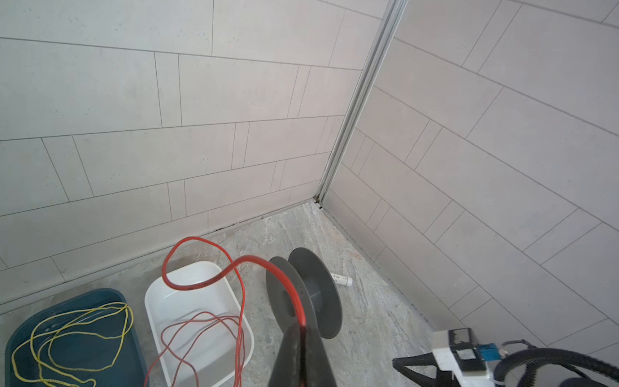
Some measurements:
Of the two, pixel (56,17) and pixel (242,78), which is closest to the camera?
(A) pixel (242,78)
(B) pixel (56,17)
B
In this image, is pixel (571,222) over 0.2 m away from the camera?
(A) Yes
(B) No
A
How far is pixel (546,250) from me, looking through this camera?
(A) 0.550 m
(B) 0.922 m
A
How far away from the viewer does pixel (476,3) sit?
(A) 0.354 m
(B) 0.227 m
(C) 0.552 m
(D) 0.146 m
C
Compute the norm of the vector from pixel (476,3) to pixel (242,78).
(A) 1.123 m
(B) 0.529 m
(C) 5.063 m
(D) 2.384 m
B
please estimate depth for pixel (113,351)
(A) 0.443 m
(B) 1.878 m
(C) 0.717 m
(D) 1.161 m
A
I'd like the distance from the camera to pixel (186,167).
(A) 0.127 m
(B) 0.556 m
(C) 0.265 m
B
